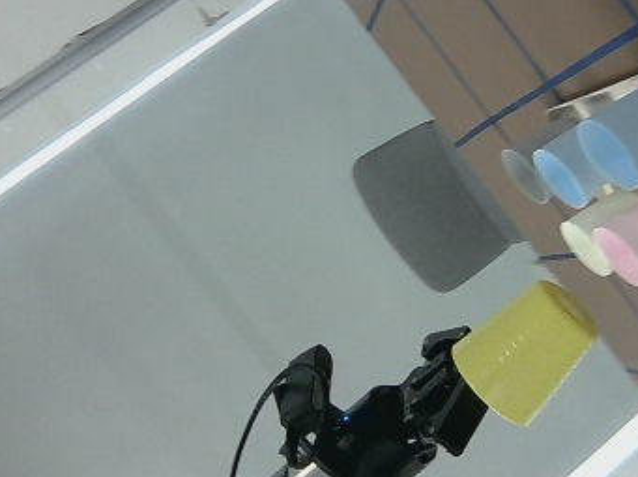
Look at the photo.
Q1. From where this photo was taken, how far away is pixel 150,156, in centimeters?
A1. 255.9

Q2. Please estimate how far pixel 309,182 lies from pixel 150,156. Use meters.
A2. 0.459

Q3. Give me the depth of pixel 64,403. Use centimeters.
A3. 251.7

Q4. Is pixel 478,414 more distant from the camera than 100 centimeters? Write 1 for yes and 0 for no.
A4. 0

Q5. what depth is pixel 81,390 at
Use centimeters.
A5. 252.1

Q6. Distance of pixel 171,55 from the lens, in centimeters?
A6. 257.9

